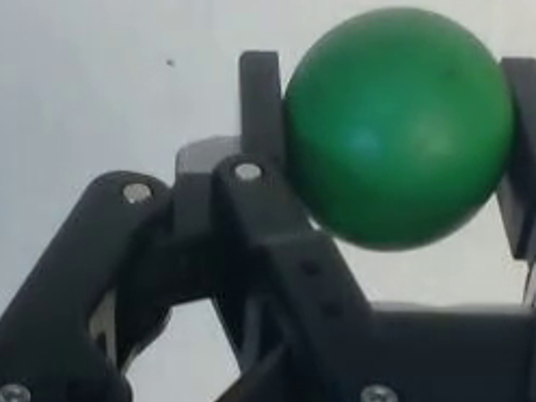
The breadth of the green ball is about 34 mm.
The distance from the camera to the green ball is 194 mm.
